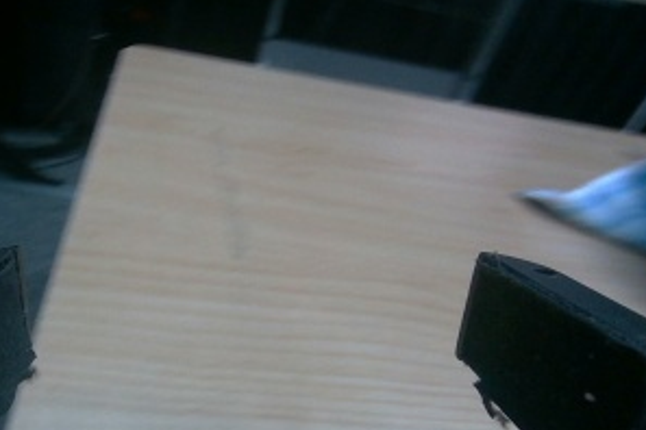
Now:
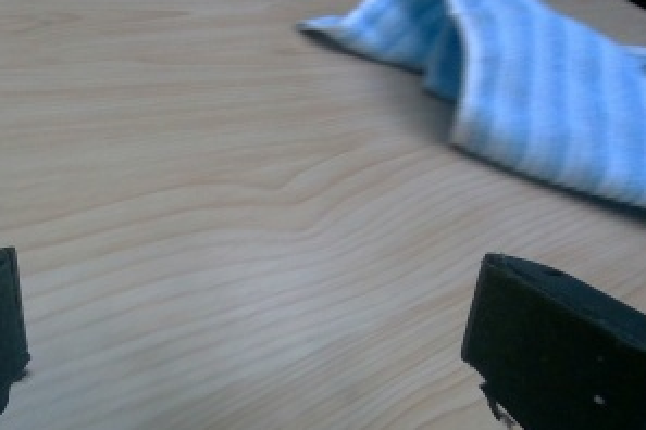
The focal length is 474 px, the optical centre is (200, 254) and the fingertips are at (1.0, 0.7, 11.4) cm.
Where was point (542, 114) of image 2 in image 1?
out of view
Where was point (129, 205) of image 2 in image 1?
[353, 283]
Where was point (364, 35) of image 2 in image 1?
[588, 211]
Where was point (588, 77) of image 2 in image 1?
out of view
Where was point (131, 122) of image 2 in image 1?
[361, 229]
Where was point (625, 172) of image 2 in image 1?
out of view
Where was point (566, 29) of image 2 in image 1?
out of view
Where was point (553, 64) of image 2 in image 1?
out of view
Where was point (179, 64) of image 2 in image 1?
[403, 199]
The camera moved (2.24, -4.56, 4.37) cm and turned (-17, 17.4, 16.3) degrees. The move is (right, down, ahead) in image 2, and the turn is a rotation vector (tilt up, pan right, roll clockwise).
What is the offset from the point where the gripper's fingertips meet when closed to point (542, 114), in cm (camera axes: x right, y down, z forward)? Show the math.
In image 1: out of view, so can't triangulate
Depth ≈ 24.0 cm
Right of the camera ≈ 17.5 cm
Down from the camera ≈ -7.2 cm
Offset = (right, down, depth) - fingertips = (17.5, -7.2, 24.0) - (1.0, 0.7, 11.4) = (16.5, -7.9, 12.6) cm
Would the fingertips close on that exact spot? no
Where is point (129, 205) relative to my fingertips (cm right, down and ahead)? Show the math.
In image 1: (353, 283)
Lens distortion: small
Corrected for the turn = (353, 283) rotated by (17, -17.4, -16.3) degrees = (189, 119)
Disparity in y = 119 - 205 = -86 px
Pixels from centre = 119 - 254 = -135 px
Depth = (focal length × move down - pixels from centre × move ahead) / disparity = (474 × (-4.56) - (-135) × 4.37) / (-86) = (-2161.44 - (-589.95)) / (-86) = -1571.49 / (-86) = 18.3 cm
Right of the camera = (x - centre x) × depth / focal length = (129 - 200) × 18.3 / 474 = -2.7 cm
Down from the camera = (y - centre y) × depth / focal length = (205 - 254) × 18.3 / 474 = -1.9 cm
Offset = (right, down, depth) - fingertips = (-2.7, -1.9, 18.3) - (1.0, 0.7, 11.4) = (-3.7, -2.6, 6.9) cm
Would the fingertips close on that exact spot? no
